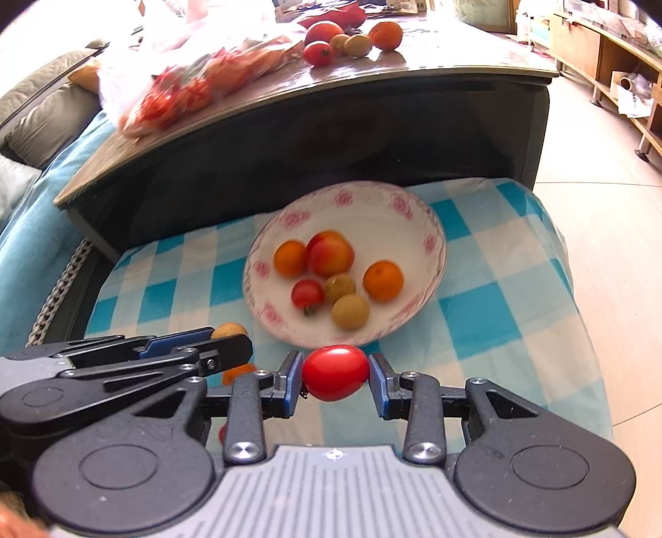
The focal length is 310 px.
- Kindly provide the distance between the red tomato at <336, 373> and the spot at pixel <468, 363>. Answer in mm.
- Best guess: 132 mm.
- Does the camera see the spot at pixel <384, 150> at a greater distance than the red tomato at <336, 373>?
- Yes.
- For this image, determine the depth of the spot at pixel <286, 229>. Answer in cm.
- It's about 32 cm away.
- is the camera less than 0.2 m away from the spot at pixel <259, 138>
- No.
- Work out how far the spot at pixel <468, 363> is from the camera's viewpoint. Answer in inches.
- It's roughly 8 in from the lens.
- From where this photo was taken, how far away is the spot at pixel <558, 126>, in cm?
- The spot at pixel <558, 126> sits about 76 cm away.
